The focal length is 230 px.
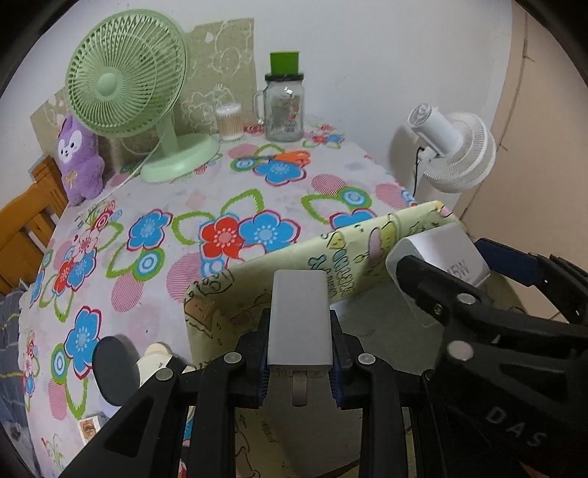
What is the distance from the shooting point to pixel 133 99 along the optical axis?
0.185 meters

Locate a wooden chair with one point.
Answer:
(33,210)

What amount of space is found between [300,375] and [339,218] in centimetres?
22.4

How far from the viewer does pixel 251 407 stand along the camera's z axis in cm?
6.4

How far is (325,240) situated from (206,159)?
1.137 ft

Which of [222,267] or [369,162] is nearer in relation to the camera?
[222,267]

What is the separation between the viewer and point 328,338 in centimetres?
8.5

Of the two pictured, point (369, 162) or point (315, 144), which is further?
point (315, 144)

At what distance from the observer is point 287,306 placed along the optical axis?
0.094 metres

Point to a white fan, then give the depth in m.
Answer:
(456, 151), 0.471 m

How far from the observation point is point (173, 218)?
0.279 m

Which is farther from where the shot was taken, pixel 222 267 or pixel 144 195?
pixel 144 195

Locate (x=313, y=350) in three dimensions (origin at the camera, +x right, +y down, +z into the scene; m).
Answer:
(0.007, 0.036, 0.081)

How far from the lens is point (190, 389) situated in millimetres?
63

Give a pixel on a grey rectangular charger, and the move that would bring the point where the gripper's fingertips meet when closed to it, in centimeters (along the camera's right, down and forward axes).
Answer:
(300, 316), offset (0.2, -1.0, -3.9)

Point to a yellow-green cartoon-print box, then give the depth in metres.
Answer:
[331, 254], 0.135 metres

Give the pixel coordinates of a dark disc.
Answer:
(116, 370)

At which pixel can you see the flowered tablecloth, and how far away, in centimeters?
(166, 187), 32.5 centimeters

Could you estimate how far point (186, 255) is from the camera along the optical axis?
9.48 inches

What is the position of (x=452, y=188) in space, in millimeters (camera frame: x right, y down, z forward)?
(449, -198, 514)

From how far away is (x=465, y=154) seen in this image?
443 mm

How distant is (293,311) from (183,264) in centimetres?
19.0

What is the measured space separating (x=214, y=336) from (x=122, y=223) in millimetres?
305
